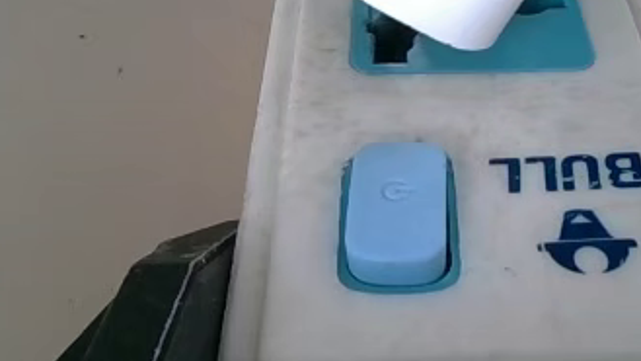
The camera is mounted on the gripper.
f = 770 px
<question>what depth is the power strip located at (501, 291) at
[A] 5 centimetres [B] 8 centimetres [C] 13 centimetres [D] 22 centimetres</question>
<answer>B</answer>
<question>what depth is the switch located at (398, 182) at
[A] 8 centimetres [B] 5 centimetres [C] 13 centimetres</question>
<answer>A</answer>
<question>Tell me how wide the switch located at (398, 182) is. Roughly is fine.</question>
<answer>1 centimetre</answer>
